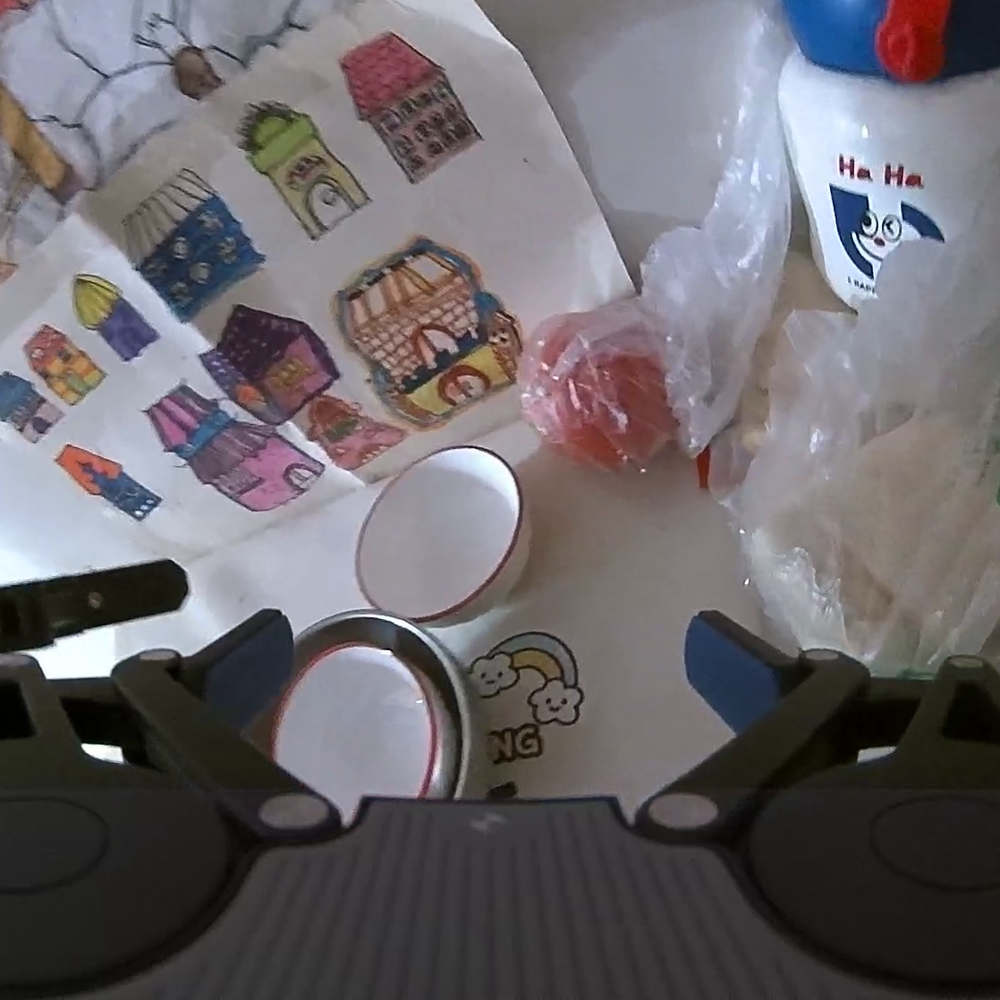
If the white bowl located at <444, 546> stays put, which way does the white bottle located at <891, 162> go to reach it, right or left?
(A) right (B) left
(B) left
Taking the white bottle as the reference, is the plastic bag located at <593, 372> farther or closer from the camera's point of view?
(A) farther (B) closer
(A) farther
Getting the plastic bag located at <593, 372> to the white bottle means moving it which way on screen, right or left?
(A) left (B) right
(B) right
